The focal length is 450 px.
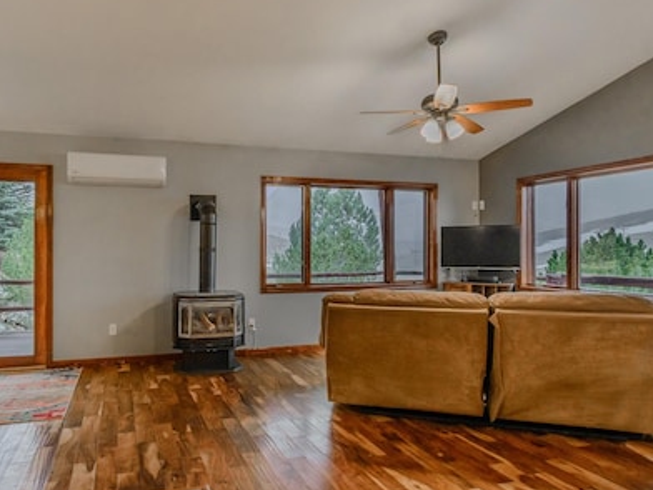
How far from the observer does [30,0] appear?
9.18 ft

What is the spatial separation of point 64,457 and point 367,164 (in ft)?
15.2

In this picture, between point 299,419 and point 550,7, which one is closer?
point 299,419

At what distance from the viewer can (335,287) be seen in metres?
5.63

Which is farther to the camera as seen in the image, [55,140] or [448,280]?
[448,280]

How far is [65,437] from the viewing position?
2.68 m

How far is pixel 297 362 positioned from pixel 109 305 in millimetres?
2117

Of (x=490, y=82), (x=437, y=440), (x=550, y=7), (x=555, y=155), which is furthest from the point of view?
(x=555, y=155)

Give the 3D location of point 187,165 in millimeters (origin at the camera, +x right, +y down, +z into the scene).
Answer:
(-1566, -879, 4853)

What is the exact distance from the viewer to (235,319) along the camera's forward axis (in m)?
4.47

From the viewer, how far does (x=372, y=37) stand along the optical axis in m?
3.75

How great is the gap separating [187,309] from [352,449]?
220cm

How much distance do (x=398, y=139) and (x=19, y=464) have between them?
496cm

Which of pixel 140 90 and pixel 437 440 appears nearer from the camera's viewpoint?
pixel 437 440

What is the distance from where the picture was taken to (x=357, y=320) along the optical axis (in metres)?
3.34

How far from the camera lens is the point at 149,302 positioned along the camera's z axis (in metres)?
4.66

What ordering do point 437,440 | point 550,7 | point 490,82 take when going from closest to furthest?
point 437,440 < point 550,7 < point 490,82

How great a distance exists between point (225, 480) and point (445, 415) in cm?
180

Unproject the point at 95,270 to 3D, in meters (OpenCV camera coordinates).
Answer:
(-2.44, 0.27, 4.43)

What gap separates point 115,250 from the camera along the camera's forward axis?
4517mm

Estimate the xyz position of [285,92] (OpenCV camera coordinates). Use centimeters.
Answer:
(-42, -146, 434)

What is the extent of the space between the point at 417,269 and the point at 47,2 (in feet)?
16.4

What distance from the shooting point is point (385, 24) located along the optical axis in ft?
11.9
